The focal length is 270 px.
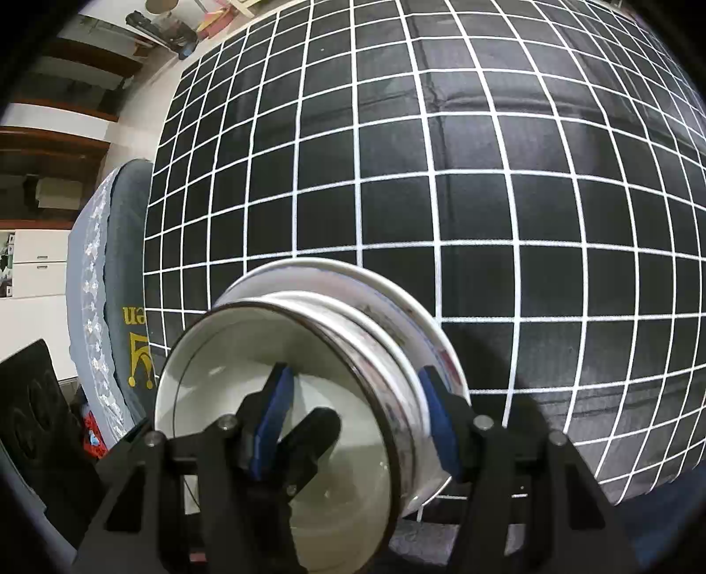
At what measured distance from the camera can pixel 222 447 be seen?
63 millimetres

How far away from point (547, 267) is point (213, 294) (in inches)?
10.04

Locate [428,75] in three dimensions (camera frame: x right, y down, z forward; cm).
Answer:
(5.4, -16.4, 14.1)

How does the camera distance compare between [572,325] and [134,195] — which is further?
[134,195]

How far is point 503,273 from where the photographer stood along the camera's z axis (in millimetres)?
138

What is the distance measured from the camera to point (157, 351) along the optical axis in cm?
26.6

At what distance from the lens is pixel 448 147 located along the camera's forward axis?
143mm

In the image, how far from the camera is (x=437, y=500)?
0.16 metres

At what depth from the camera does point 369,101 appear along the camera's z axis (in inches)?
6.23

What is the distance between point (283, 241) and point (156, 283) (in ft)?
0.64

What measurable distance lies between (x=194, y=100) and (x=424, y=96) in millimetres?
294

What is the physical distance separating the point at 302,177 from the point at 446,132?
10.6 centimetres

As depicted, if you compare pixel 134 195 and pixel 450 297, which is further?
pixel 134 195

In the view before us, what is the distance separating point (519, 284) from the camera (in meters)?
0.14

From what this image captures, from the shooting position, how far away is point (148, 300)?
26.7 cm

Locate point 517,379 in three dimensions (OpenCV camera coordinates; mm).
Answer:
(99, 48, 137)

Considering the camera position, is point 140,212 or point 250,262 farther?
point 140,212

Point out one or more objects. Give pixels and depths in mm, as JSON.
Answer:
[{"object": "table", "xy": [485, 176], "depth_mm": 137}]
